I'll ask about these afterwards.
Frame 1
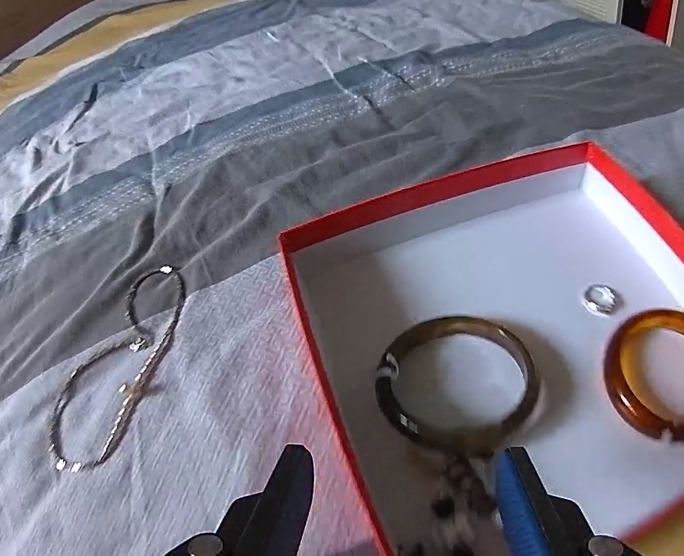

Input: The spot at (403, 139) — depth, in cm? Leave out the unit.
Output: 37.4
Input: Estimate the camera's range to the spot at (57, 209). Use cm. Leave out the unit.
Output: 43.2
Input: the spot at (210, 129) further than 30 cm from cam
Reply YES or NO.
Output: YES
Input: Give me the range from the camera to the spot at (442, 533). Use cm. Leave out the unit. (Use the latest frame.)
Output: 16.8
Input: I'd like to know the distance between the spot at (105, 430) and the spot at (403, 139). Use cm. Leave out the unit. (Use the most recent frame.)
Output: 30.5
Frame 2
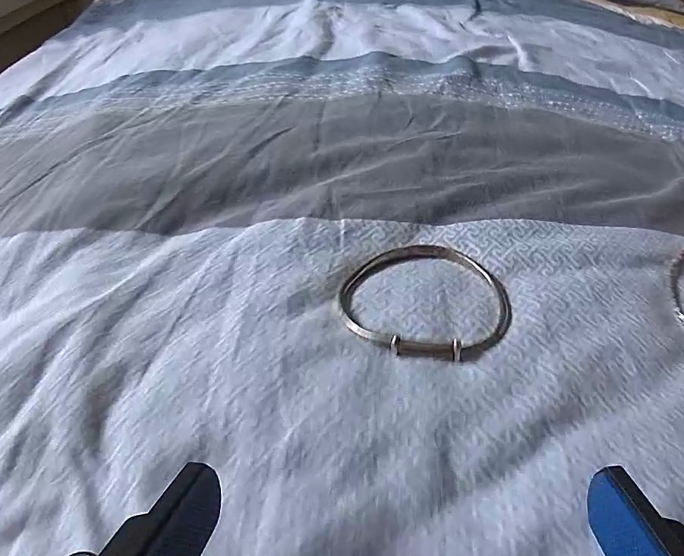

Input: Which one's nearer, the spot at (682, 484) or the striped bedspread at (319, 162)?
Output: spot at (682, 484)
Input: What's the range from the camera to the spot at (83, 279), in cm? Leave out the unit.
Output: 21.2
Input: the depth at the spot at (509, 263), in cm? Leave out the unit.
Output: 20.7
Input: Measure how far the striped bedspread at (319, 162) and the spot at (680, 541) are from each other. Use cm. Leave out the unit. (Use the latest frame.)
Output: 25.6
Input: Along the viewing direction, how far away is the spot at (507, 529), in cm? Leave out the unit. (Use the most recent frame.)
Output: 12.2
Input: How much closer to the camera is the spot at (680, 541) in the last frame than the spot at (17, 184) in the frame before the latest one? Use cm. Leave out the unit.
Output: 45.6
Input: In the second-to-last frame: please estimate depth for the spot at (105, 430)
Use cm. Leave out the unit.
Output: 23.6
